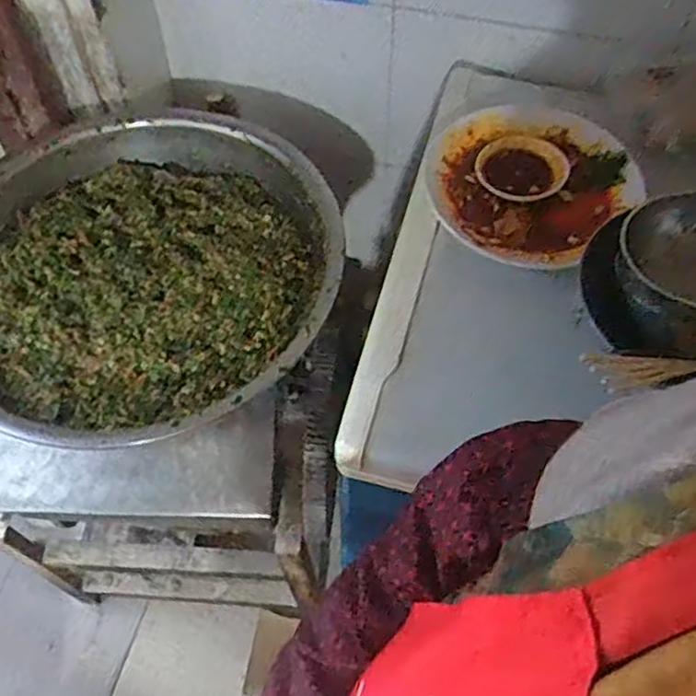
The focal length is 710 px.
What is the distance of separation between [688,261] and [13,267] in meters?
0.67

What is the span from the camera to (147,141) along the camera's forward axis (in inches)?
33.93

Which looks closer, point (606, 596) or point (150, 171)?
point (606, 596)

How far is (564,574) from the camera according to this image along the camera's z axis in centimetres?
25.8

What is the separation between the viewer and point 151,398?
702mm

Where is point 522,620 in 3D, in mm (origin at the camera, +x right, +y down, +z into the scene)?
(64, 101, 263)

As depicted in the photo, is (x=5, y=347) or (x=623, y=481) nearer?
(x=623, y=481)

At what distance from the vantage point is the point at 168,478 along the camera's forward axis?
0.78 metres

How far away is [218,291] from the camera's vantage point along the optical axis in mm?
767

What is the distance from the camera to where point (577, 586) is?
25.2 cm

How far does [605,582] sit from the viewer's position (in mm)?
246

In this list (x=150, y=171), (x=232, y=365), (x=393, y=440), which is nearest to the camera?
(x=393, y=440)

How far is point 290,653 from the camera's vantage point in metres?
0.45

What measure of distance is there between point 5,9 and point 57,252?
310mm

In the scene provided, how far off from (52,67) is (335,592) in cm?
75.4

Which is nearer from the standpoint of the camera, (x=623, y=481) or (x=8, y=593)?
(x=623, y=481)

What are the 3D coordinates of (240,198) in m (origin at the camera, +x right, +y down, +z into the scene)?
(-0.120, -0.167, 0.795)

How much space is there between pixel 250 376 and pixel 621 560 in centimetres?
52.0

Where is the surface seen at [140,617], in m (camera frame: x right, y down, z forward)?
(-0.374, 0.486, 1.284)

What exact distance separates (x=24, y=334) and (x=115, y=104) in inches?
13.31

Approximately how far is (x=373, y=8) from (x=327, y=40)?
154 mm

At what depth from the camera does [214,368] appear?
0.72m

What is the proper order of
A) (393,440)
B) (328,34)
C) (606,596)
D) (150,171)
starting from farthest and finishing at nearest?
(328,34), (150,171), (393,440), (606,596)
